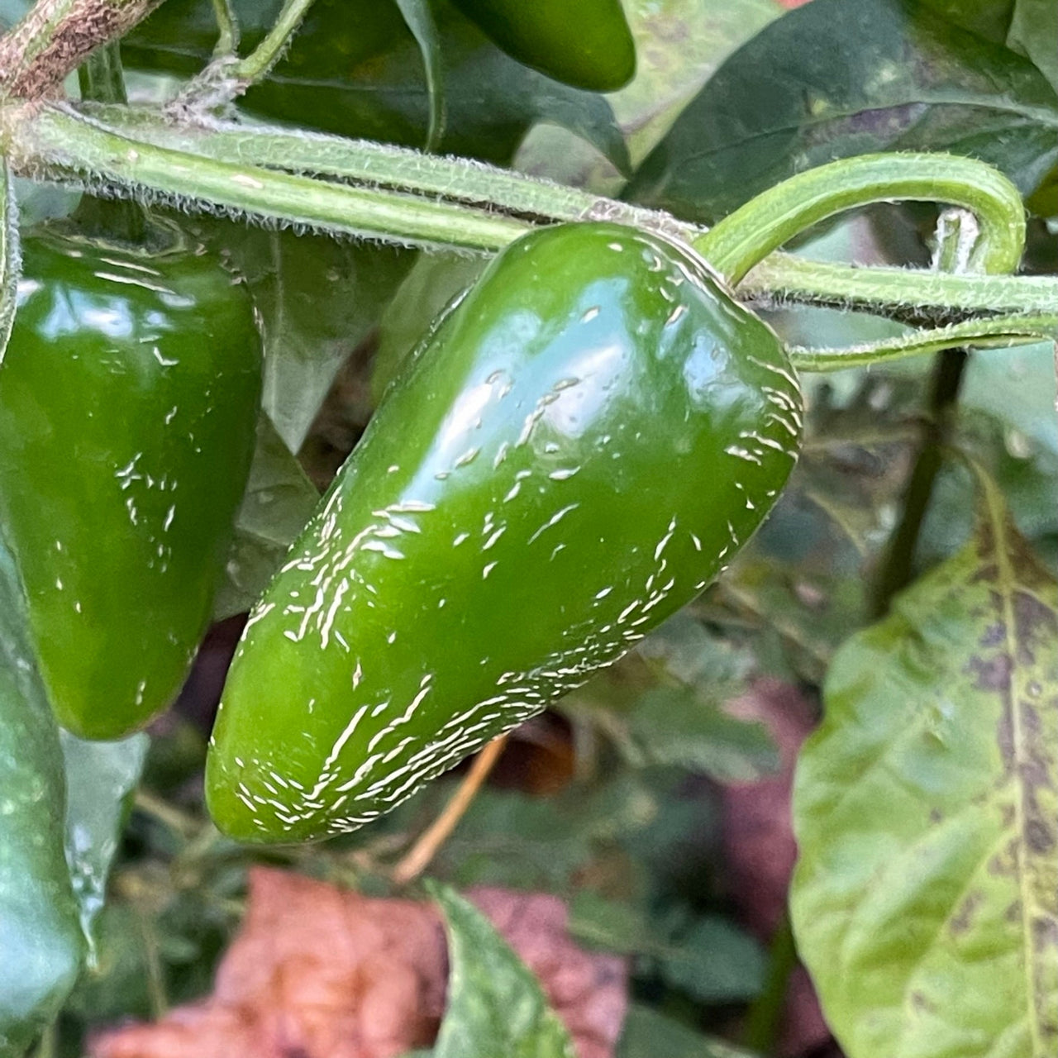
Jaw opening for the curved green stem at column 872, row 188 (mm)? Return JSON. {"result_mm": 4}
